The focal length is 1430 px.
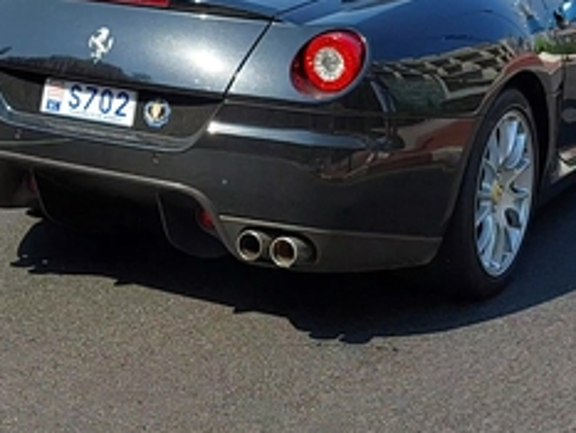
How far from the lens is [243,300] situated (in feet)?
16.7

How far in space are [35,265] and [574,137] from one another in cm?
229

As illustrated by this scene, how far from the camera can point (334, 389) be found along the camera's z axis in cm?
434

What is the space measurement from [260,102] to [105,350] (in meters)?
0.93

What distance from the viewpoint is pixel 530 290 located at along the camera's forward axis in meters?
5.33

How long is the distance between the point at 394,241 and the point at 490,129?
674 mm

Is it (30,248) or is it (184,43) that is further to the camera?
(30,248)

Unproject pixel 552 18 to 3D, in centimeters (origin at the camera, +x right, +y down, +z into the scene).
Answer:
(103, -77, 562)

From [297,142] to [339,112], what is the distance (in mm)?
163

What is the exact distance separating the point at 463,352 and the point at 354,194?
67 centimetres

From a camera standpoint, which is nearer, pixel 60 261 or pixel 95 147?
pixel 95 147

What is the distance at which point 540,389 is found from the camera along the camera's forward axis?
14.5ft

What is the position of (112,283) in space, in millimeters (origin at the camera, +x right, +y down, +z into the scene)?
(-639, 243, 5188)

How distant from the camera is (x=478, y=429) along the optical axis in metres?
4.12

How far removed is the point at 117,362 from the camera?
14.5ft

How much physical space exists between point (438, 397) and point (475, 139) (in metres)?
1.00

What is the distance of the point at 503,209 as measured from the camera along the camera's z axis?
207 inches

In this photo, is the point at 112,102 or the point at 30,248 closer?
the point at 112,102

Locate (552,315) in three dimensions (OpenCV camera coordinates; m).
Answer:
(0.92, 0.34, 5.09)

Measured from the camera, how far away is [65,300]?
16.3 feet

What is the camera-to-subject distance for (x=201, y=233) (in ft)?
15.1
